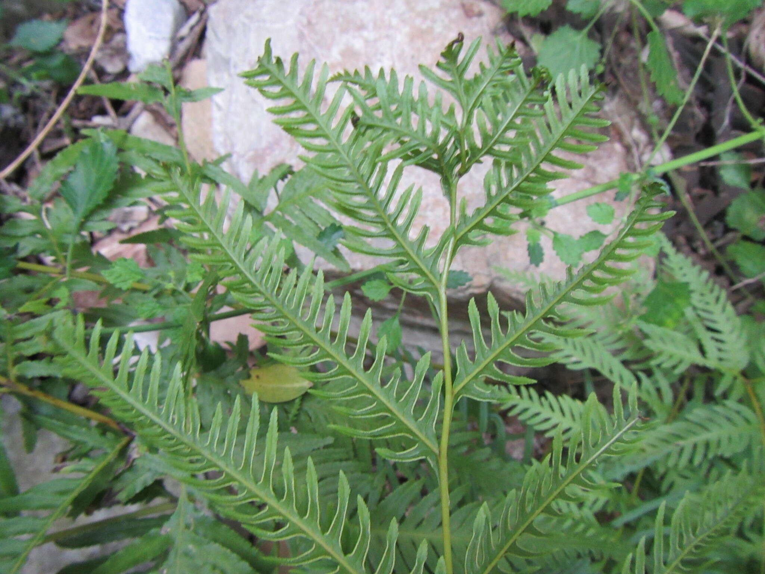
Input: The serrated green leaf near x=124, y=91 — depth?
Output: I'd estimate 36.4 cm.
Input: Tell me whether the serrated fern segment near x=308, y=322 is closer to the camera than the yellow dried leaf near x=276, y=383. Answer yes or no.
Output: Yes.
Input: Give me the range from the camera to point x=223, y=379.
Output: Maybe 35.0 cm.
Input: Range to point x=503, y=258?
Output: The depth is 47.0 cm.
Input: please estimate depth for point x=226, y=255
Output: About 23.1 cm.
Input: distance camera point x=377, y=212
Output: It's roughly 23.4 cm from the lens.
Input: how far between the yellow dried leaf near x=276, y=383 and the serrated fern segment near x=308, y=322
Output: Close to 11.7 cm.
